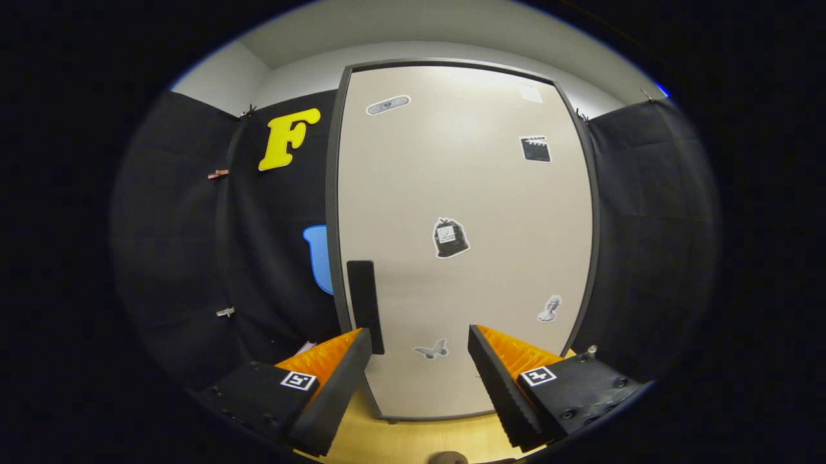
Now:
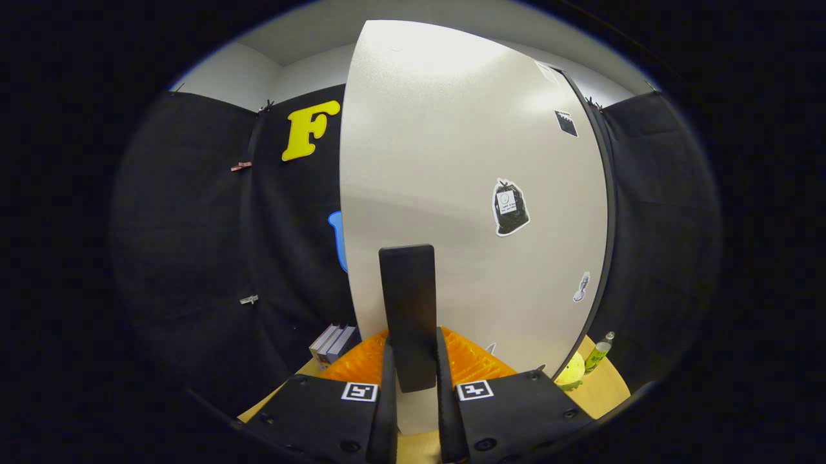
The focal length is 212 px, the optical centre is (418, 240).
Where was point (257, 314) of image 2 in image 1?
[234, 327]
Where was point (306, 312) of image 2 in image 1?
[283, 326]
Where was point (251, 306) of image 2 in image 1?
[227, 319]
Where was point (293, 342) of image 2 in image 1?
[271, 356]
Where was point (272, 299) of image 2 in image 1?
[249, 312]
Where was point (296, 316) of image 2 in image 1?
[273, 328]
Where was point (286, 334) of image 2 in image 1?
[264, 344]
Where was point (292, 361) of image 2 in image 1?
hidden
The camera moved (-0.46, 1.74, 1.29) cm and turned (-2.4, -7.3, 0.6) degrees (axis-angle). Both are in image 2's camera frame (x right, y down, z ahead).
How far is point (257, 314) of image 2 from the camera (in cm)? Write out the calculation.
In image 1: (234, 327)
Lens distortion: too large to triangulate
Estimated depth ~ 31.0 cm
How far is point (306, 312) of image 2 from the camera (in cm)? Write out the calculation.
In image 1: (283, 326)
Lens distortion: too large to triangulate
Estimated depth ~ 35.4 cm
